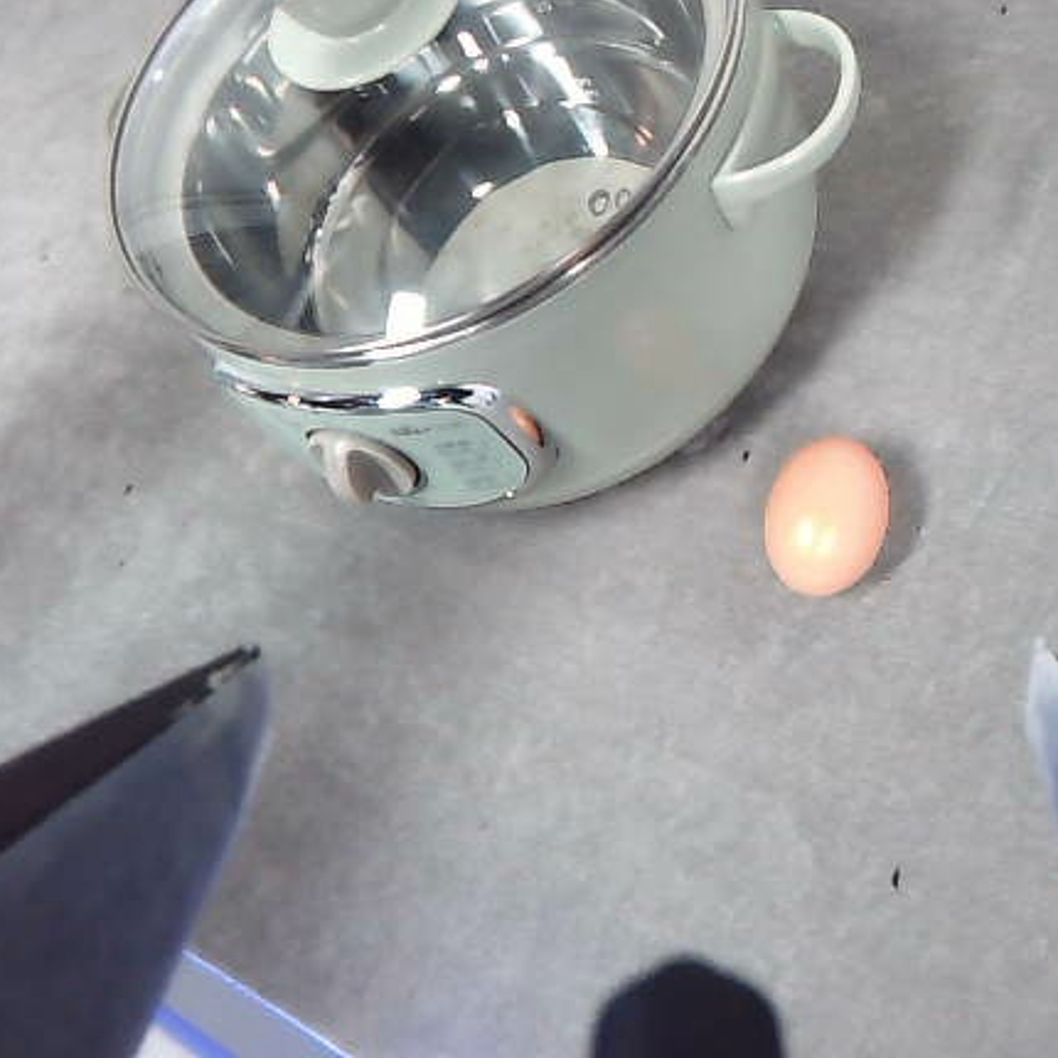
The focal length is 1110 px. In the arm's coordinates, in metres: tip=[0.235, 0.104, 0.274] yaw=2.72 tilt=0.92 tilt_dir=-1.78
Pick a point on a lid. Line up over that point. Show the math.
Lid: at (434, 99)
Where the gripper would land: (885, 939)
Gap right in the image ≈ -0.153 m
Gap up in the image ≈ 0.322 m
Image right, in the arm's axes = (cos(yaw), sin(yaw)) = (cos(2.72), sin(2.72)) = (-0.912, 0.409)
Image up, in the arm's axes = (-sin(yaw), cos(yaw)) = (-0.409, -0.912)
Move = gap right * image right + gap up * image up = -0.153 * (-0.912, 0.409) + 0.322 * (-0.409, -0.912) = (0.008, -0.356) m
New position = tip + move = (0.235, 0.104) + (0.008, -0.356) = (0.243, -0.252) m
Distance to move = sqrt(0.008^2 + (-0.356)^2) = 0.356 m
Already lined up (within 0.02 m)? 0.356 >= 0.02, so no
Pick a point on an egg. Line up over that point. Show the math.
Egg: at (827, 515)
Where the gripper would land: (885, 939)
Gap right in the image ≈ -0.004 m
Gap up in the image ≈ 0.128 m
Image right, in the arm's axes = (cos(yaw), sin(yaw)) = (cos(2.72), sin(2.72)) = (-0.912, 0.409)
Image up, in the arm's axes = (-sin(yaw), cos(yaw)) = (-0.409, -0.912)
Move = gap right * image right + gap up * image up = -0.004 * (-0.912, 0.409) + 0.128 * (-0.409, -0.912) = (-0.049, -0.118) m
New position = tip + move = (0.235, 0.104) + (-0.049, -0.118) = (0.186, -0.014) m
Distance to move = sqrt((-0.049)^2 + (-0.118)^2) = 0.128 m
Already lined up (within 0.02 m)? 0.128 >= 0.02, so no
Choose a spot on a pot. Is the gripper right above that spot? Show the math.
Pot: at (680, 345)
Where the gripper would land: (885, 939)
Gap right in the image ≈ -0.045 m
Gap up in the image ≈ 0.177 m
Image right, in the arm's axes = (cos(yaw), sin(yaw)) = (cos(2.72), sin(2.72)) = (-0.912, 0.409)
Image up, in the arm's axes = (-sin(yaw), cos(yaw)) = (-0.409, -0.912)
Move = gap right * image right + gap up * image up = -0.045 * (-0.912, 0.409) + 0.177 * (-0.409, -0.912) = (-0.031, -0.180) m
New position = tip + move = (0.235, 0.104) + (-0.031, -0.180) = (0.204, -0.076) m
Distance to move = sqrt((-0.031)^2 + (-0.180)^2) = 0.183 m
Lined up (within 0.02 m)? 0.183 >= 0.02, so no
